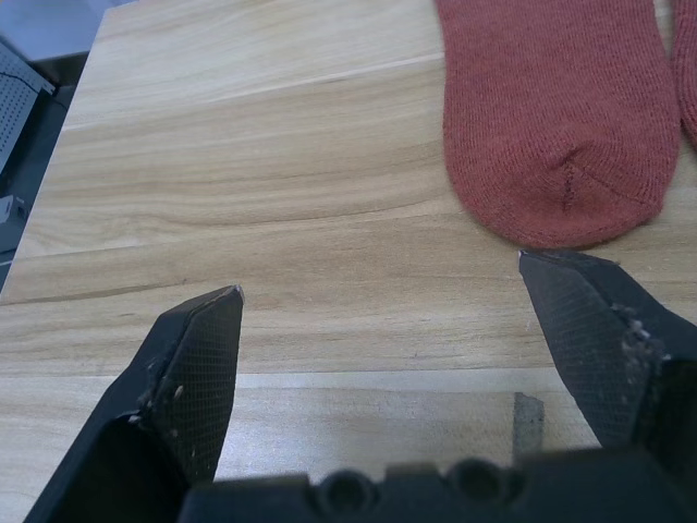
depth check: the spot at pixel column 172, row 143 vs the spot at pixel column 190, row 244, which is farther
[a] the spot at pixel column 190, row 244
[b] the spot at pixel column 172, row 143
=> b
So which is further, the spot at pixel column 381, row 384 or the spot at pixel column 501, row 96?
[a] the spot at pixel column 501, row 96
[b] the spot at pixel column 381, row 384
=> a
In this picture, how far from the camera is the spot at pixel column 516, row 187?
[a] 15.9 cm
[b] 29.3 cm
[c] 53.8 cm
[d] 98.8 cm
=> a
i need the depth for the spot at pixel column 39, row 375
[a] 19.9 cm
[b] 4.2 cm
[c] 43.4 cm
[d] 9.1 cm
=> a
